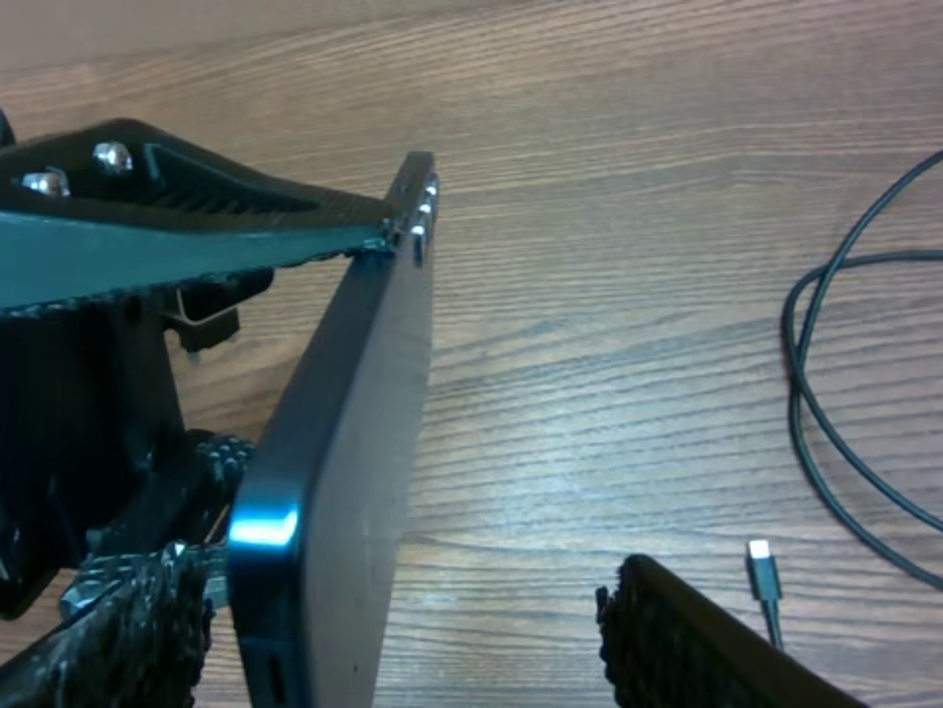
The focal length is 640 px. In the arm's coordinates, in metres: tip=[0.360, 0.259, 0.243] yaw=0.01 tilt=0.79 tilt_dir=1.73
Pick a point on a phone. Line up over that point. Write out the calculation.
Phone: at (334, 453)
Going straight down, the gripper lands at: (488, 586)
Offset right in the image ≈ -0.006 m
Offset up in the image ≈ 0.014 m
Image right, in the arm's axes = (cos(yaw), sin(yaw)) = (cos(0.01), sin(0.01)) = (1.000, 0.010)
Image up, in the arm's axes = (-sin(yaw), cos(yaw)) = (-0.010, 1.000)
Move = offset right × image right + offset up × image up = -0.006 × (1.000, 0.010) + 0.014 × (-0.010, 1.000) = (-0.006, 0.014) m
New position = tip + move = (0.360, 0.259) + (-0.006, 0.014) = (0.354, 0.273) m
Distance to move = √((-0.006)² + 0.014²) = 0.015 m
Already lined up (within 0.02 m)? 0.015 < 0.02, so yes
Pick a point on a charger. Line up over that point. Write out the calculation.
Charger: at (796, 374)
Going straight down, the gripper lands at: (488, 586)
Offset right in the image ≈ 0.166 m
Offset up in the image ≈ 0.106 m
Image right, in the arm's axes = (cos(yaw), sin(yaw)) = (cos(0.01), sin(0.01)) = (1.000, 0.010)
Image up, in the arm's axes = (-sin(yaw), cos(yaw)) = (-0.010, 1.000)
Move = offset right × image right + offset up × image up = 0.166 × (1.000, 0.010) + 0.106 × (-0.010, 1.000) = (0.165, 0.108) m
New position = tip + move = (0.360, 0.259) + (0.165, 0.108) = (0.525, 0.367) m
Distance to move = √(0.165² + 0.108²) = 0.197 m
Already lined up (within 0.02 m)? 0.197 ≥ 0.02, so no
